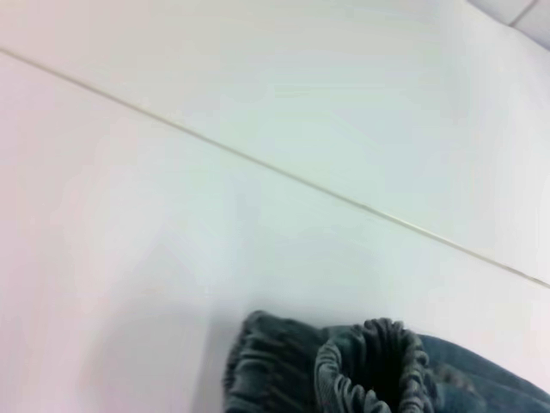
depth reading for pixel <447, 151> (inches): 19.2
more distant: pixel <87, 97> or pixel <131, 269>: pixel <87, 97>
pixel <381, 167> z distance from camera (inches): 16.3
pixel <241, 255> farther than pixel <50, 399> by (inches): 3.5
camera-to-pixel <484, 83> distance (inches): 25.5
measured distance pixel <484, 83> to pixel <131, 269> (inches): 21.6
